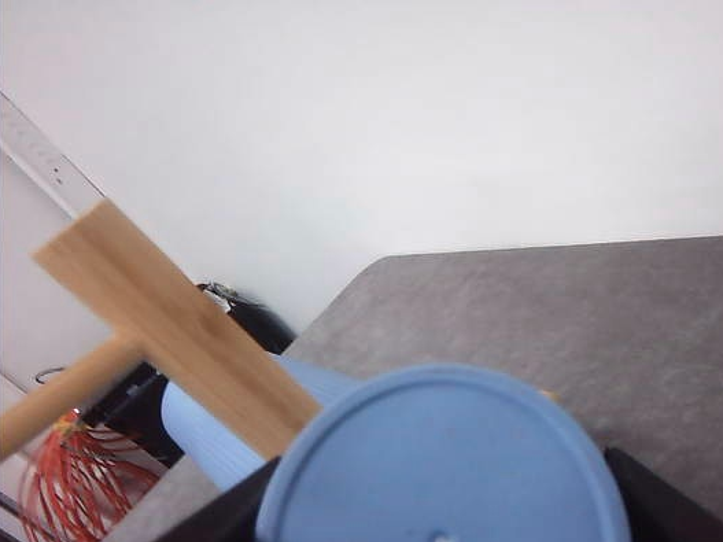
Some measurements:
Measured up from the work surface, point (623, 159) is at 0.10 m.
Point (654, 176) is 0.08 m above the work surface.
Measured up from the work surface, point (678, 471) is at 0.00 m.
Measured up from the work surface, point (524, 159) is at 0.13 m.
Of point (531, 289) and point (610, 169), point (610, 169) is higher.
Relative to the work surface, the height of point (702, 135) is 0.10 m.
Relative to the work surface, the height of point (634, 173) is 0.08 m.
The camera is 0.34 m above the work surface.
